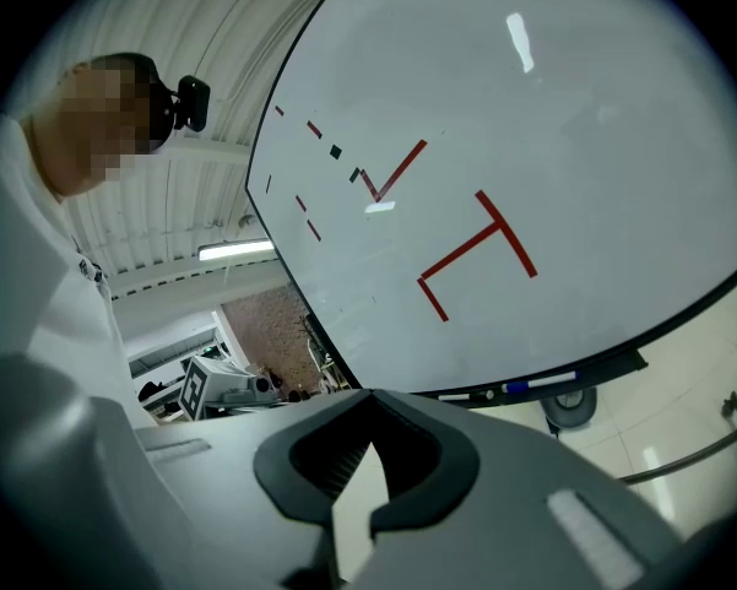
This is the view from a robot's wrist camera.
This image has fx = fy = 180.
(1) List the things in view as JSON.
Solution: ["whiteboard", "red tape strips", "small black pieces", "marker pens", "person", "head-mounted camera", "gripper", "ceiling light", "black-and-white marker tag", "cable", "tiled floor"]
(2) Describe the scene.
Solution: A gripper's jaws point toward a large whiteboard with strips of red tape and a few small black pieces on it. A person in white, with a blurred face and a device strapped to the head, stands on the left. Behind are a ribbed white ceiling, a lit tube light and some equipment.
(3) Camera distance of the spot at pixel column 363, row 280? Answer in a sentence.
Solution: Measured from the camera, the spot at pixel column 363, row 280 is 0.37 metres away.
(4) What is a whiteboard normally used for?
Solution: It is used for writing or drawing with erasable markers.
